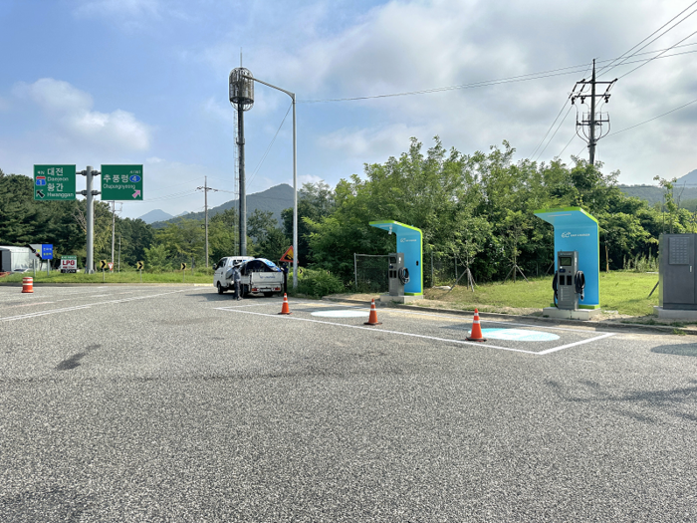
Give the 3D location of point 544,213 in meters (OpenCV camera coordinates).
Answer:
(5.45, -1.33, 12.75)

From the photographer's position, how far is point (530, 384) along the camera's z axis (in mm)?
5691

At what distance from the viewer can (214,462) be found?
3484 millimetres

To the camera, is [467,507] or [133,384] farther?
[133,384]

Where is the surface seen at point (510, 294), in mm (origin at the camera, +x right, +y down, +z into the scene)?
(6011, 1221, 17000)

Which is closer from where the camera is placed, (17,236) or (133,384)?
(133,384)

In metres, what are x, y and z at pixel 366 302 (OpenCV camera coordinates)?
(0.70, 1.56, 17.44)

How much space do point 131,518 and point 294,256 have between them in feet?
63.1

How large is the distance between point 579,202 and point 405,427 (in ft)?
99.4

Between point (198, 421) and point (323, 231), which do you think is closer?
point (198, 421)

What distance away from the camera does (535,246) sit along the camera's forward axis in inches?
1013

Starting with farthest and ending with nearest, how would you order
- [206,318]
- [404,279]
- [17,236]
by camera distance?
[17,236]
[404,279]
[206,318]

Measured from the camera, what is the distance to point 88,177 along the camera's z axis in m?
33.5

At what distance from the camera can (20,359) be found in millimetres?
7238

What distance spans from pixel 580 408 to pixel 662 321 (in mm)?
7986

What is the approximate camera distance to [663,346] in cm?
844

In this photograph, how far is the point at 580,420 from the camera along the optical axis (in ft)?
14.3

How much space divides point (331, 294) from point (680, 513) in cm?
1755

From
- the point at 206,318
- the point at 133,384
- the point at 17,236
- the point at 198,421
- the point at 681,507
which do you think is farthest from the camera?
the point at 17,236

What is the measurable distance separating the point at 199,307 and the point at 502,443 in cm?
1345

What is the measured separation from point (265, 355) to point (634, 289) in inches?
620

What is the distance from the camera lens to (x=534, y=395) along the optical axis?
5.18 metres

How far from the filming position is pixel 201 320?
39.9 ft
